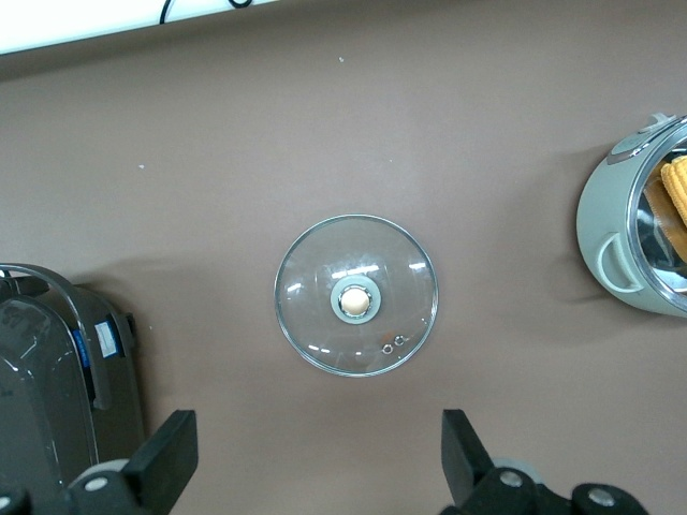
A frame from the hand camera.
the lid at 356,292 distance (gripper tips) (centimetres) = 39
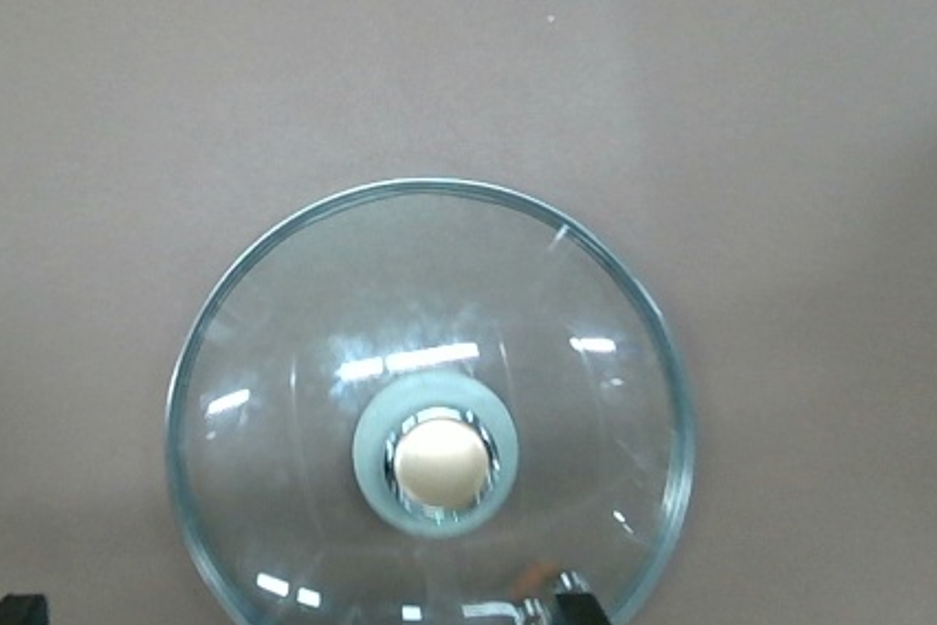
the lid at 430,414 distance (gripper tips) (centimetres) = 19
